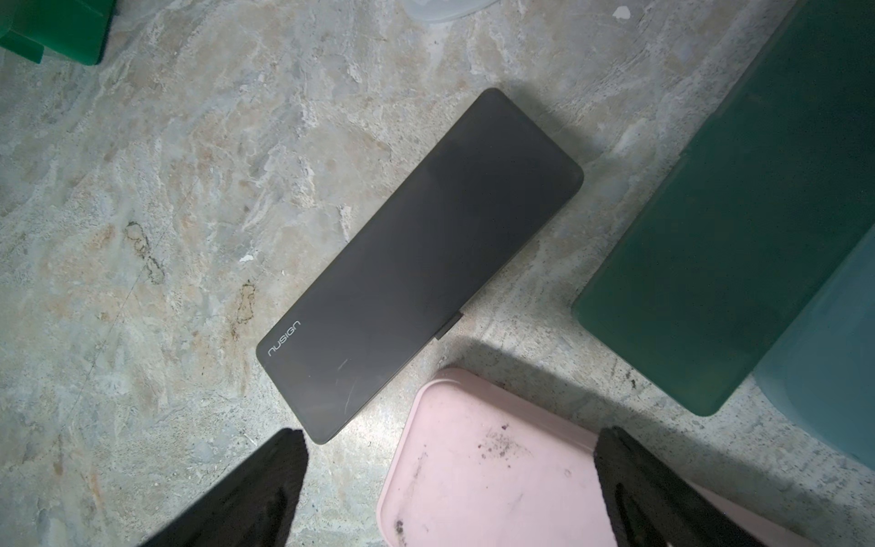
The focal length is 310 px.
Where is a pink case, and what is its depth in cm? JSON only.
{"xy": [497, 474], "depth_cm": 14.4}
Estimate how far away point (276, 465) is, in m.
0.082
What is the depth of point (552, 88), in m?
0.175
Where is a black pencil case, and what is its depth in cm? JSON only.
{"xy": [422, 265], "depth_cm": 16.5}
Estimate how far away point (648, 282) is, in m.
0.141
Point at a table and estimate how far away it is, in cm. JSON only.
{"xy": [142, 189], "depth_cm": 24.0}
